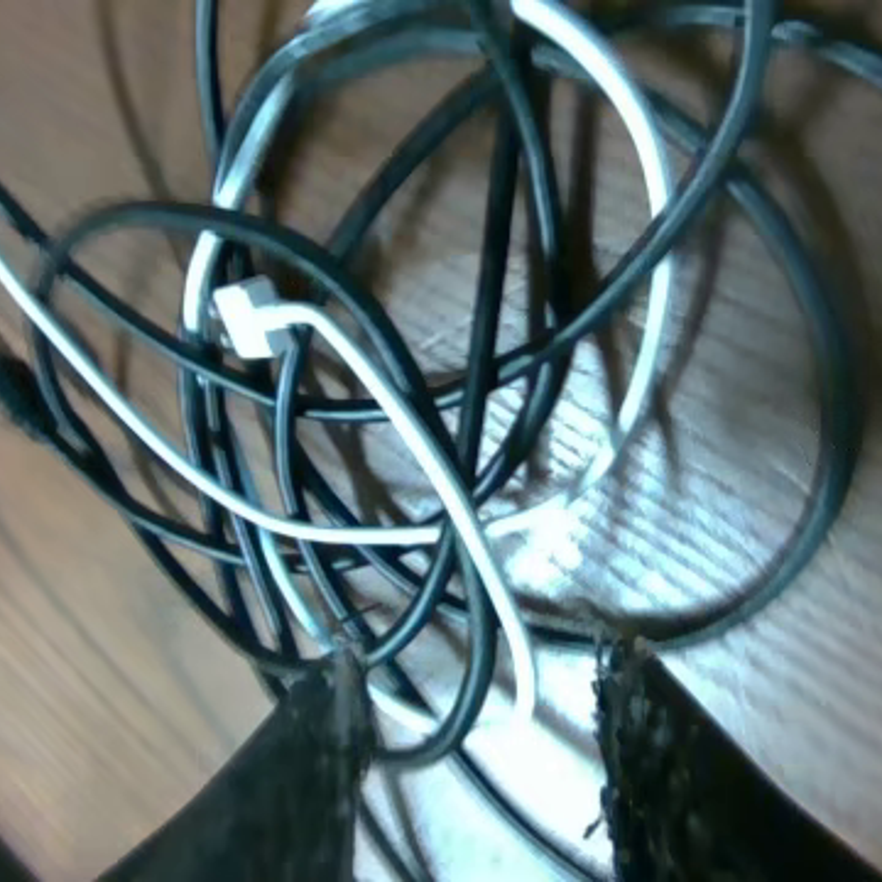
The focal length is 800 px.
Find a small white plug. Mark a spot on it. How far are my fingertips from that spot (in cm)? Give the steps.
Where the fingertips would meet: pixel (461, 729), depth ≈ 9.5 cm
Small white plug: pixel (260, 341), depth ≈ 14.6 cm
Ahead = object depth - fingertip depth = 14.6 - 9.5 = 5.1 cm
Right of the fingertips ≈ -3.7 cm
Down from the fingertips ≈ -5.2 cm
Distance = sqrt(ahead^2 + right^2 + down^2) = sqrt(5.1^2 + (-3.7)^2 + (-5.2)^2) = 8.2 cm
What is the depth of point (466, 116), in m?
0.14
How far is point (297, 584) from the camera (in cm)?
17.7
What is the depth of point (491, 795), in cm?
17.4
